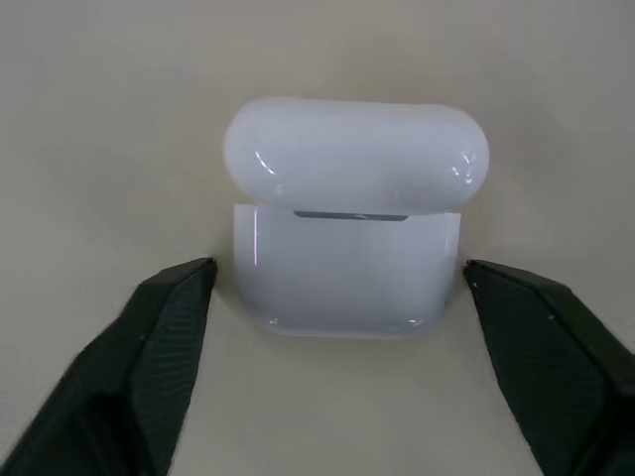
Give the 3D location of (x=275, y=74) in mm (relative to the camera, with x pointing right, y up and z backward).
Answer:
(-10, 40, -95)

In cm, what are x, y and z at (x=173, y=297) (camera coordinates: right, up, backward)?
(-2.6, -1.0, -7.1)

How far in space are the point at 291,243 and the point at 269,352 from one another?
3.0cm

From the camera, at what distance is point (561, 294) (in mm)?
70

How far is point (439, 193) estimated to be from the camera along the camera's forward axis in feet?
0.224

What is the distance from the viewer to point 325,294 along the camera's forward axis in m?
0.088

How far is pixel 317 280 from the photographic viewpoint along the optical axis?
0.288 ft

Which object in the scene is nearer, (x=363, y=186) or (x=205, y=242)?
(x=363, y=186)

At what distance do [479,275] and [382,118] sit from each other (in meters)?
0.042

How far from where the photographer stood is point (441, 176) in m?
0.067

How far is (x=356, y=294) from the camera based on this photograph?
8.8 cm

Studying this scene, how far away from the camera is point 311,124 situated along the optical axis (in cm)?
6.8

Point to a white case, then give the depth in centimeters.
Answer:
(348, 268), 8.7 centimeters

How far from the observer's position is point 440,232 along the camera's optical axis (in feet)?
0.286

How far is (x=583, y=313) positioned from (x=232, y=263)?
0.073 m

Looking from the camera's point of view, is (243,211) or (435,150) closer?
(435,150)

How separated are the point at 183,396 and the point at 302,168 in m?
0.048
